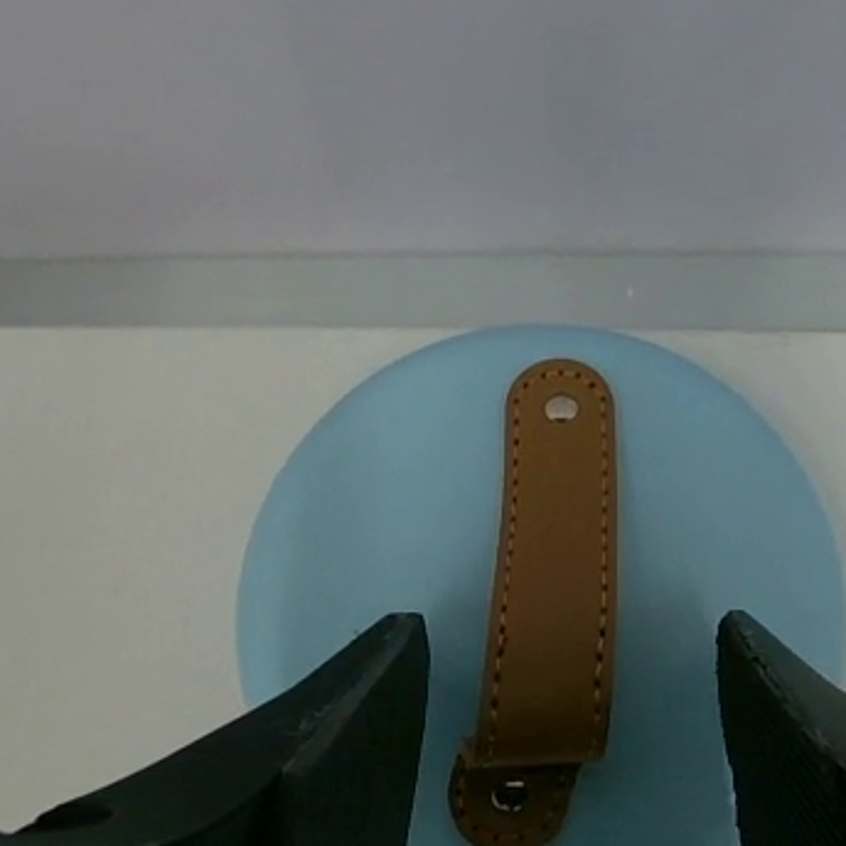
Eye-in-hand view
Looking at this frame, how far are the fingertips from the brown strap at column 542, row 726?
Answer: 1.5 cm
